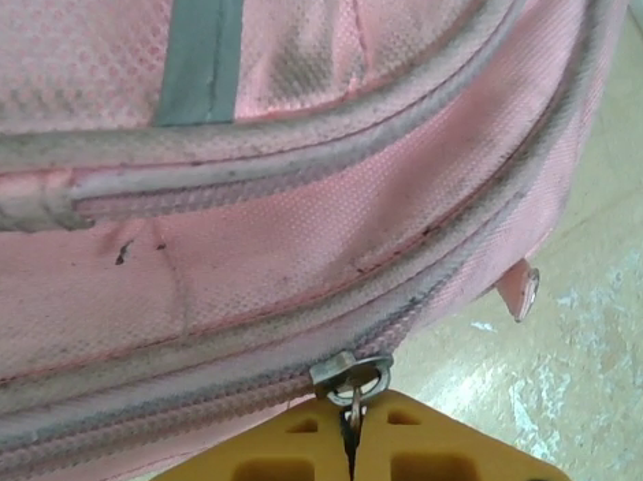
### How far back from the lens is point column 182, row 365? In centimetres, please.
8.0 cm

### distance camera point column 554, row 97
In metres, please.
0.092 m

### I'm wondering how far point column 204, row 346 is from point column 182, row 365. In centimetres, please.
0.4 cm

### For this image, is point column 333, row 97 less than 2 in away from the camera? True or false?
False

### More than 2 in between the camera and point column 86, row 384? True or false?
True

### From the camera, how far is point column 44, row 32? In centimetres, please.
6.5 cm

